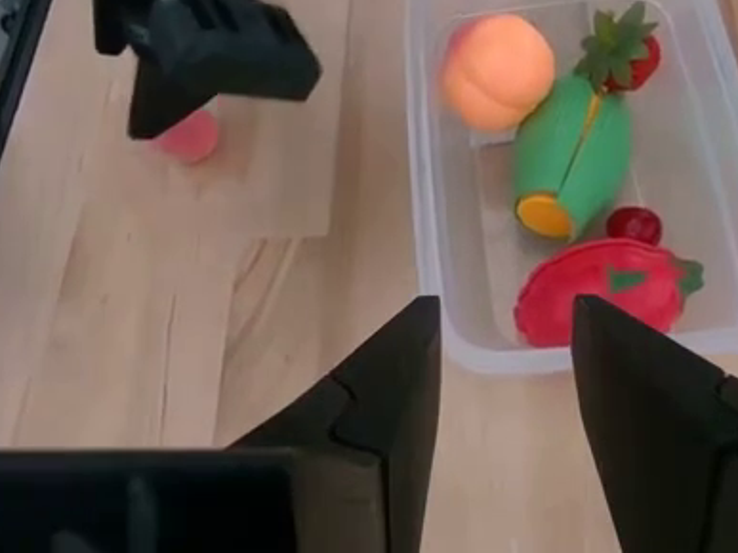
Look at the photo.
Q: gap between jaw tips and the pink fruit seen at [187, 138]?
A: 26.3 centimetres
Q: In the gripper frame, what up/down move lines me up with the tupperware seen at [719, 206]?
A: Down by 2.3 centimetres
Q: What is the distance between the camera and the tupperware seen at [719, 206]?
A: 23.1 centimetres
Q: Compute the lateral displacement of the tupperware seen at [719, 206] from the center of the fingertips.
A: Right by 8.6 centimetres
